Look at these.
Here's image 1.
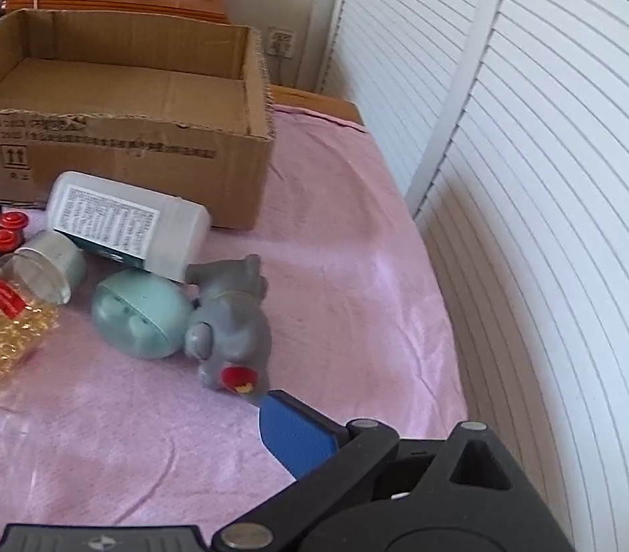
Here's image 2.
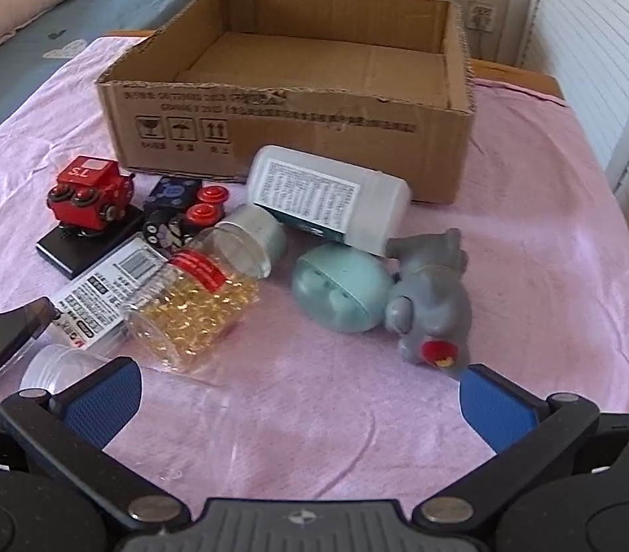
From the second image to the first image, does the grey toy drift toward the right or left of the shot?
left
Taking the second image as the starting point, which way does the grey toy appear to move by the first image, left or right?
left
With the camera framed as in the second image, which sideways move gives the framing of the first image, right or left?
right
